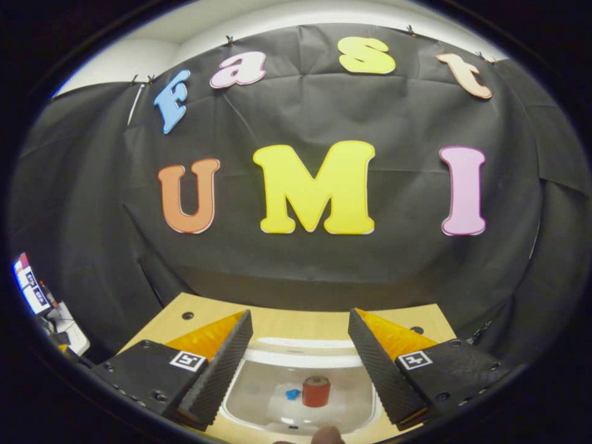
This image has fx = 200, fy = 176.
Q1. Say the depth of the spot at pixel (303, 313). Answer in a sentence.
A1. The camera is 67.7 cm from the spot at pixel (303, 313).

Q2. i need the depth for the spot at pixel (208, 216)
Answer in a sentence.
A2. Its depth is about 63.6 cm.

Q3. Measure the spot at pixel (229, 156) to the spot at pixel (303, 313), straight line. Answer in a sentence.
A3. It comes to 68.9 cm.

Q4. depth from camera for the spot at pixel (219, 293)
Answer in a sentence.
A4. I'd estimate 72.2 cm.

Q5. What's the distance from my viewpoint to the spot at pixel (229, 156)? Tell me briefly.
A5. About 58.0 cm.

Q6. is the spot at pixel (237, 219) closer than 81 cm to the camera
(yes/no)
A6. Yes.

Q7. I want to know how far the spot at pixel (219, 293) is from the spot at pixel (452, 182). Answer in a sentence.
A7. I get 94.6 cm.

